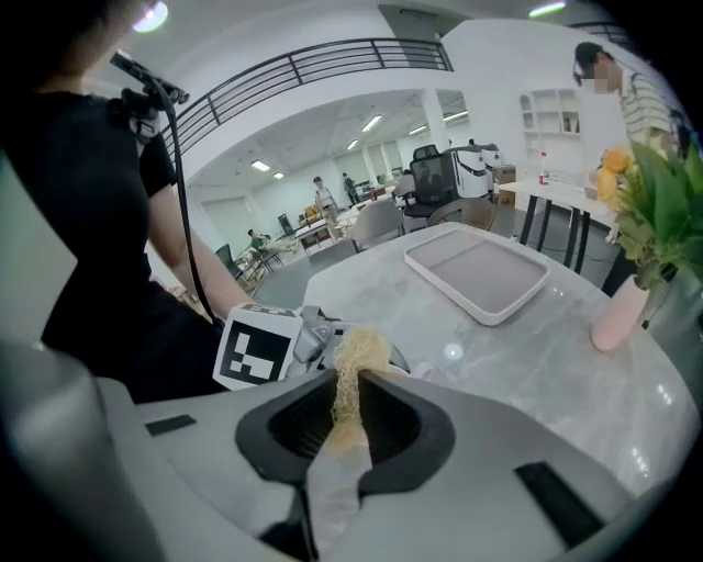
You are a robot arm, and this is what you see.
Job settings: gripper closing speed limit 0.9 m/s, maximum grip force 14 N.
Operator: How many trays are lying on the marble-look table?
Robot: One
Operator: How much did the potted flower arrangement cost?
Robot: I can't tell its price from the photo.
Operator: How far from the camera would you say the scrubber at pixel <352, 358> is?
Robot: Around 11 cm.
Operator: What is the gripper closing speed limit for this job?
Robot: 0.9 m/s
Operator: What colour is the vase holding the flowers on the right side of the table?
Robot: Pink
